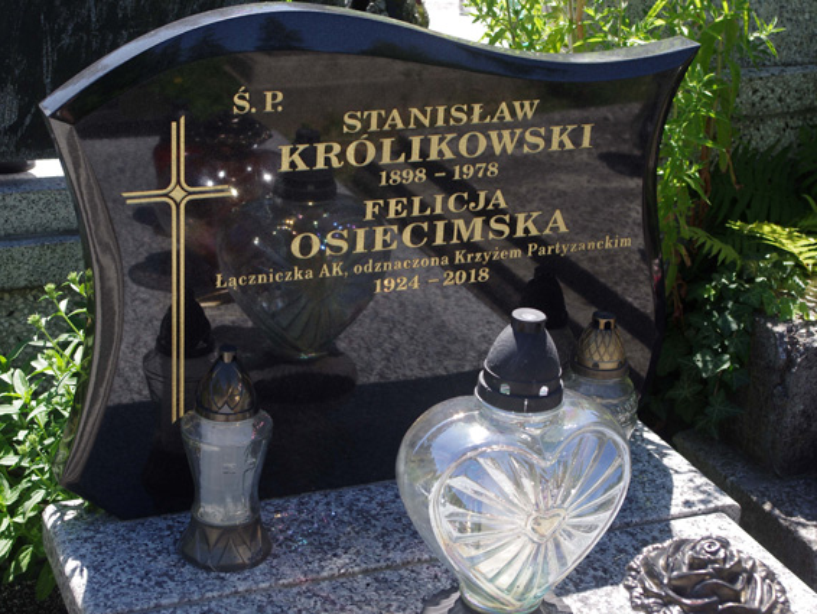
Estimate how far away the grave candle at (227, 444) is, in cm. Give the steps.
Edge pixels: (225, 344), (225, 571)
Actual span ≈ 24.6 cm
Apparent span = 571 − 344 = 227 px
Focal length ≈ 1540 px
Depth = focal length × actual span / apparent span = 1540 × 24.6 / 227 = 166.9 cm
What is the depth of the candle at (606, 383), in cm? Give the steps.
Edge pixels: (593, 314), (628, 439)
Actual span ≈ 15.4 cm
Apparent span = √((628 − 593)² + (439 − 314)²) = 130 px
Depth = focal length × actual span / apparent span = 1540 × 15.4 / 130 = 182.4 cm
